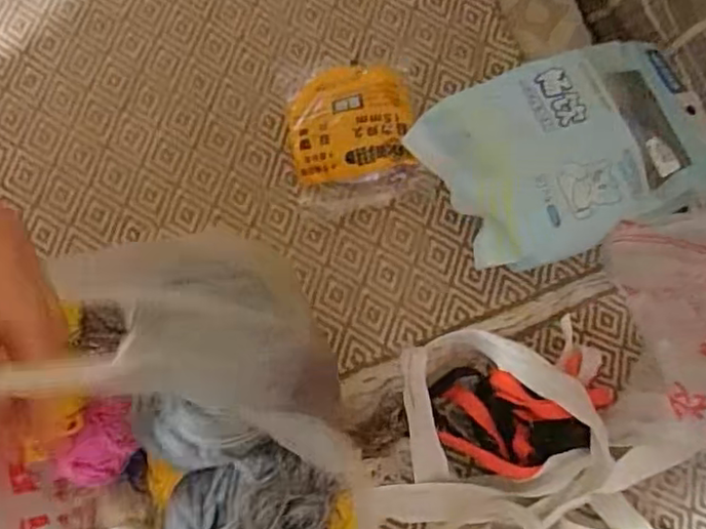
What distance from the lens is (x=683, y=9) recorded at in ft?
1.749

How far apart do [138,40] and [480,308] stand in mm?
380

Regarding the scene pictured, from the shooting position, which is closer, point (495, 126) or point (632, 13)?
point (495, 126)

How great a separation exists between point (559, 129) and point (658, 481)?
281 mm

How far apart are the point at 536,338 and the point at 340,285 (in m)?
0.165

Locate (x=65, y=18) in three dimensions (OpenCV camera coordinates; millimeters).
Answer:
(-254, -217, 611)

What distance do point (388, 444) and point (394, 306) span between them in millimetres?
110

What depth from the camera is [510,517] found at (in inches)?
18.63

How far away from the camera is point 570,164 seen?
0.492m

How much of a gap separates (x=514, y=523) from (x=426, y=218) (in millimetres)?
246

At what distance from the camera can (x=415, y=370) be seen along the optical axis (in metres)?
0.510

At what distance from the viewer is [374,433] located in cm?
52.3

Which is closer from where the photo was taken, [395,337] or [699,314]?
[699,314]

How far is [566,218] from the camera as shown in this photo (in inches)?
19.04

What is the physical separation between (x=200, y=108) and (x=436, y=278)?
0.252 meters

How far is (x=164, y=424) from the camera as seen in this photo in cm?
37.4

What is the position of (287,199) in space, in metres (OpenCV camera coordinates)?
(-0.055, -0.055, 0.572)

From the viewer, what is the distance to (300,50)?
1.972 feet

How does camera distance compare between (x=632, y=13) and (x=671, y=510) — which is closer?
(x=671, y=510)

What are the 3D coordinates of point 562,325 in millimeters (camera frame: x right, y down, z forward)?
(167, 49, 524)

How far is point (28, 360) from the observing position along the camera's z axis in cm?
24.6
